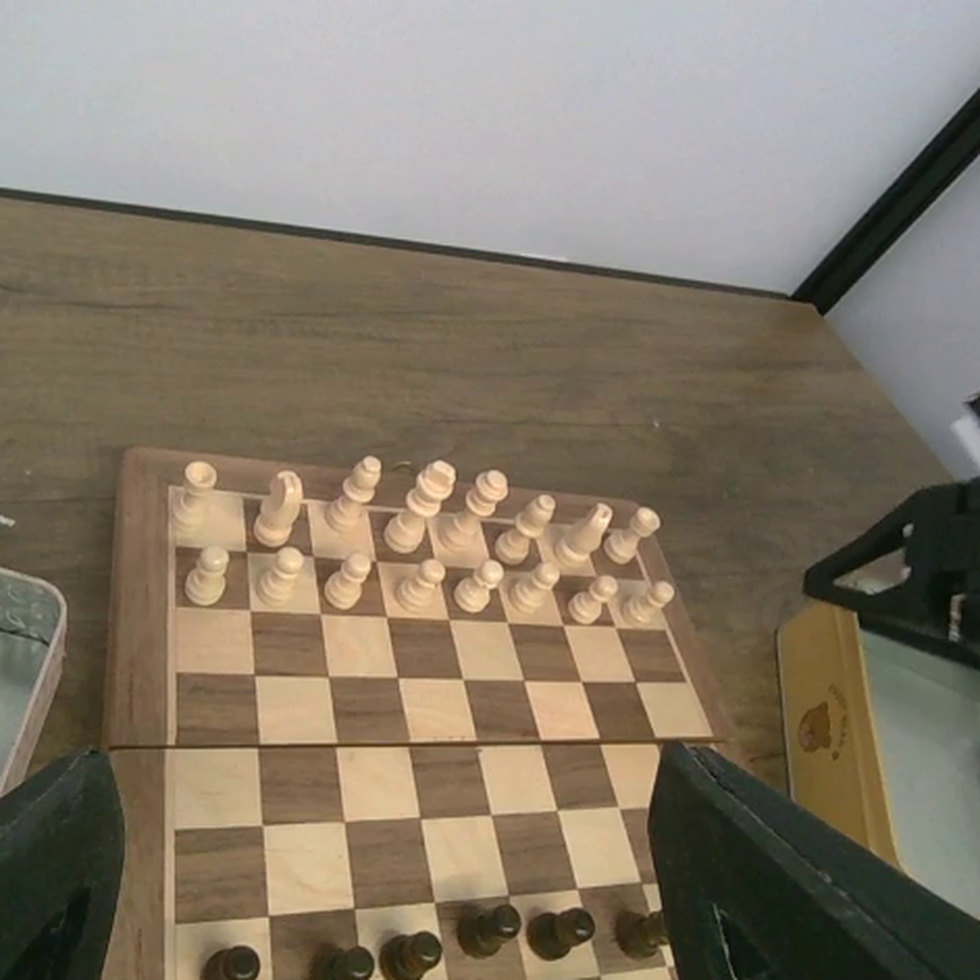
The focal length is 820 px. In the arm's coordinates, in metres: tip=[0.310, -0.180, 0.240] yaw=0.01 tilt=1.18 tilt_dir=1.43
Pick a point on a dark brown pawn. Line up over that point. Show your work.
Dark brown pawn: at (408, 958)
Spot straight below the gripper: below the image
Gap right in the image ≈ 0.074 m
Gap up in the image ≈ 0.025 m
Image right, in the arm's axes = (cos(yaw), sin(yaw)) = (cos(0.01), sin(0.01)) = (1.000, 0.010)
Image up, in the arm's axes = (-sin(yaw), cos(yaw)) = (-0.010, 1.000)
Move = gap right · image right + gap up · image up = 0.074 · (1.000, 0.010) + 0.025 · (-0.010, 1.000) = (0.074, 0.026) m
Goal = tip + move = (0.310, -0.180) + (0.074, 0.026) = (0.384, -0.154) m
Distance to move = √(0.074² + 0.026²) = 0.078 m
Lined up to begin with (within 0.02 m)? 0.078 ≥ 0.02, so no
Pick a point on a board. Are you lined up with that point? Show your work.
Board: at (238, 671)
Spot straight below the gripper: below the image
Gap right in the image ≈ 0.010 m
Gap up in the image ≈ 0.126 m
Image right, in the arm's axes = (cos(yaw), sin(yaw)) = (cos(0.01), sin(0.01)) = (1.000, 0.010)
Image up, in the arm's axes = (-sin(yaw), cos(yaw)) = (-0.010, 1.000)
Move = gap right · image right + gap up · image up = 0.010 · (1.000, 0.010) + 0.126 · (-0.010, 1.000) = (0.009, 0.126) m
Goal = tip + move = (0.310, -0.180) + (0.009, 0.126) = (0.319, -0.054) m
Distance to move = √(0.009² + 0.126²) = 0.126 m
Lined up (within 0.02 m)? 0.126 ≥ 0.02, so no
